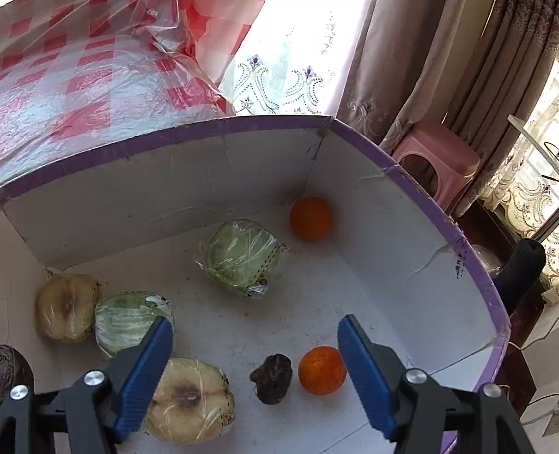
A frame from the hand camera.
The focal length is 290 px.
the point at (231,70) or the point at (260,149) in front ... The point at (260,149)
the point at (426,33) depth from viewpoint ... 26.2 inches
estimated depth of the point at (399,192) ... 8.7 inches
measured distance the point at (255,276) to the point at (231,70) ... 37.7 inches
